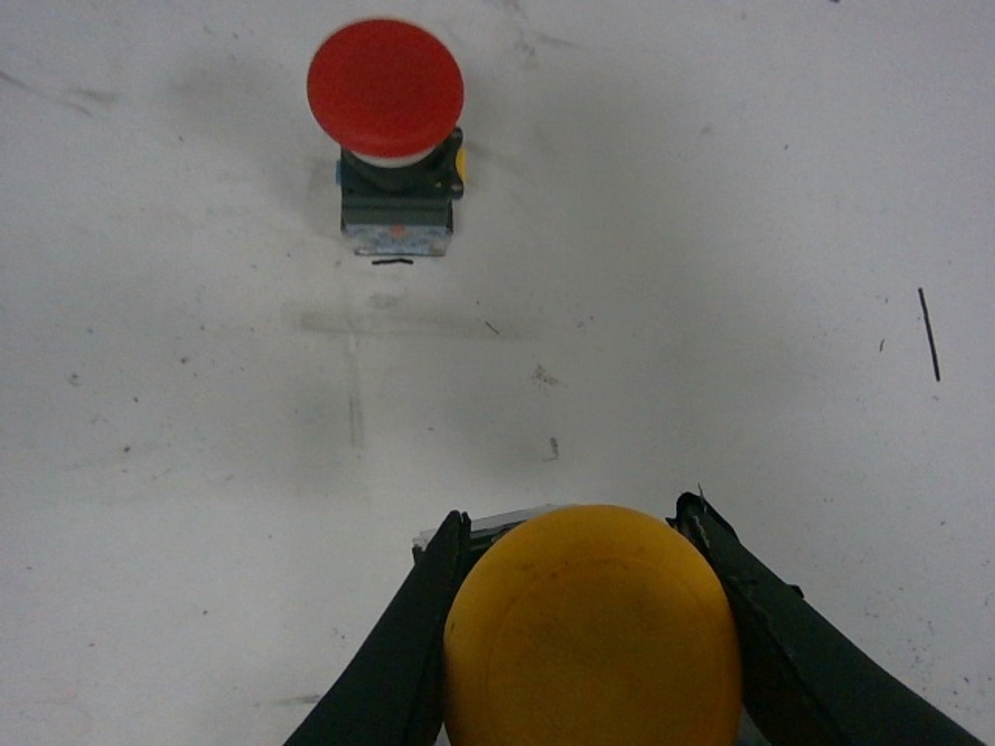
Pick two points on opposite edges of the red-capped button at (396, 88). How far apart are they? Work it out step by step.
True size ≈ 3.7 cm
Edge pixels: (308, 88), (462, 88)
Size in the image = 462 − 308 = 154 px
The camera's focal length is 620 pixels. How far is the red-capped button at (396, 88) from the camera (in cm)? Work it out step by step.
Distance = focal length × true size ÷ size in the image = 620 × 3.7 ÷ 154 = 14.9 cm
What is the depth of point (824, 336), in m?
0.234
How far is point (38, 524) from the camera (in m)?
0.189
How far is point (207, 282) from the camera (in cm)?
21.0
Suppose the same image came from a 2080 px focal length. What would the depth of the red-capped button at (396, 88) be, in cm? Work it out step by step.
Distance = focal length × true size ÷ size in the image = 2080 × 3.7 ÷ 154 = 50.0 cm
